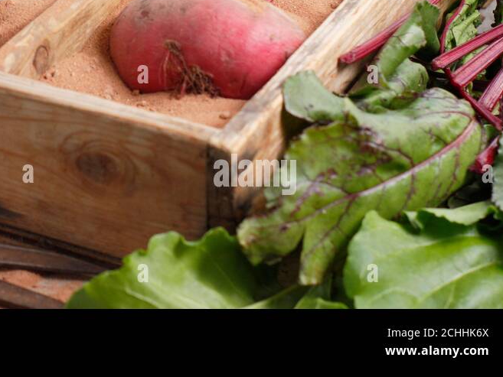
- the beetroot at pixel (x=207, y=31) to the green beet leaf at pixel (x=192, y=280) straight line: 11.4 cm
